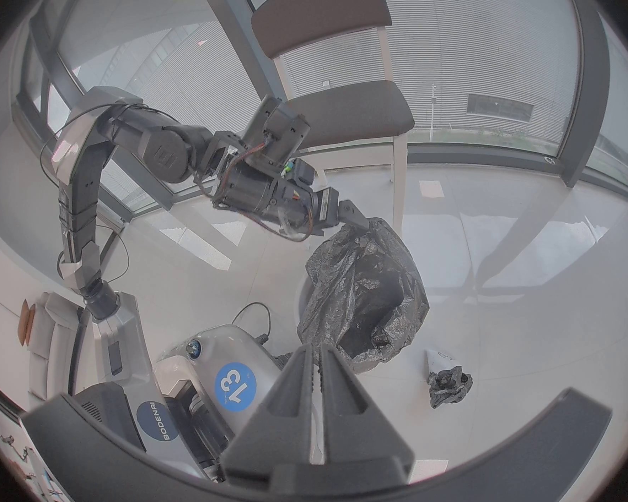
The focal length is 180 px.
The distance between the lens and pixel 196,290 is 32.3 inches.
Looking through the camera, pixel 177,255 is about 40.6 inches away.
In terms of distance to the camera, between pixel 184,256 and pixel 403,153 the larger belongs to pixel 184,256.
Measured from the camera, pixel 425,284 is 20.3 inches away.
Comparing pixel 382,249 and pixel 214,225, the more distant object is pixel 214,225.
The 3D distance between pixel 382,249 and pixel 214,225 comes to 40.5 inches.
